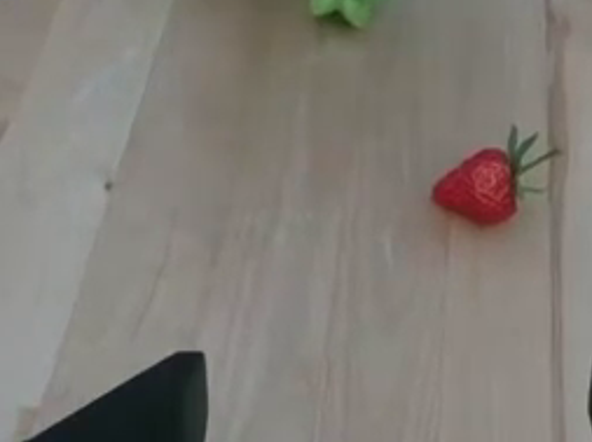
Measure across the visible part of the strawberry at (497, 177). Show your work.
Actual size: about 2.5 cm
Edge pixels: (475, 153), (516, 197)
Apparent size = sqrt((516 - 475)^2 + (197 - 153)^2) = 60 px
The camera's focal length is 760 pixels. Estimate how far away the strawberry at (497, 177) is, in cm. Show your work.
Distance from the camera = focal length * actual size / apparent size = 760 * 2.5 / 60 = 31.7 cm
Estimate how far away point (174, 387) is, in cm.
9.1
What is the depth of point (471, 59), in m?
0.377
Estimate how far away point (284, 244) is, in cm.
30.6
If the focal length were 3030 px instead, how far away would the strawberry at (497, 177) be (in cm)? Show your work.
Distance from the camera = focal length * actual size / apparent size = 3030 * 2.5 / 60 = 126.2 cm
